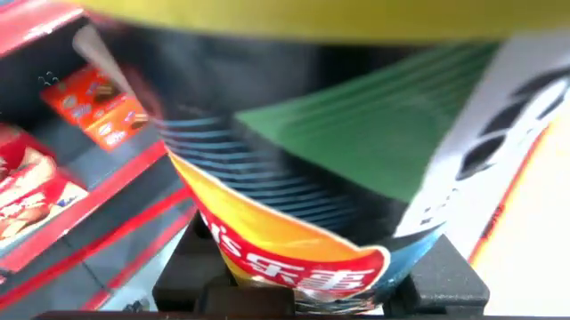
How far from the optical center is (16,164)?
59.5 cm

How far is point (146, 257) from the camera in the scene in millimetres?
1070

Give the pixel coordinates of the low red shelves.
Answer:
(89, 213)

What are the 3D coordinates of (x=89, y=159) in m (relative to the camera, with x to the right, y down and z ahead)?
(-0.438, -0.002, 0.651)

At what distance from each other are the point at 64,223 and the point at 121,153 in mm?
182

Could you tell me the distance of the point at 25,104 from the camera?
637 millimetres

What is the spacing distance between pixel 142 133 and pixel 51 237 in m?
0.283

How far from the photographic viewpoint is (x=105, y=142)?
62.3cm

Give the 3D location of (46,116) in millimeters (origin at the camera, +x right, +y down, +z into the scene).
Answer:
(-557, -102, 677)

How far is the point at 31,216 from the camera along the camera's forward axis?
55.8 cm

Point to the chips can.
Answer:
[338, 160]

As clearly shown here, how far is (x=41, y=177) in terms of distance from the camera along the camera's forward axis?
53.0 cm

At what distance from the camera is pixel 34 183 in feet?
1.724

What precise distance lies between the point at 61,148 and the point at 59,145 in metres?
0.011

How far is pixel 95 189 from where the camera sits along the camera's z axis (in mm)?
620

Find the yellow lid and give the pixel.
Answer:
(356, 13)

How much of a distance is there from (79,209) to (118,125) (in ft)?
0.638
